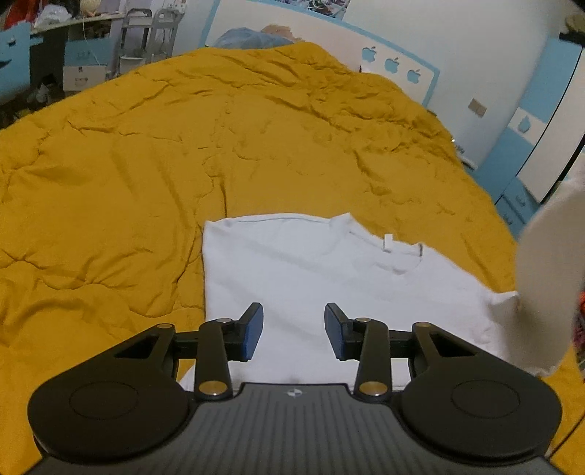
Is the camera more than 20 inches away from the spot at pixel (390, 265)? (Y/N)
N
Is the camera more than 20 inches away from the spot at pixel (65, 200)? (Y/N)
N
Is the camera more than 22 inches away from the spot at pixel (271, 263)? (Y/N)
N
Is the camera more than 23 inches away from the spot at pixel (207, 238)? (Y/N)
N
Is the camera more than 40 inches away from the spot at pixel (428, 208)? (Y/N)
N
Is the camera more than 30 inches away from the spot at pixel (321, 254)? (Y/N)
N
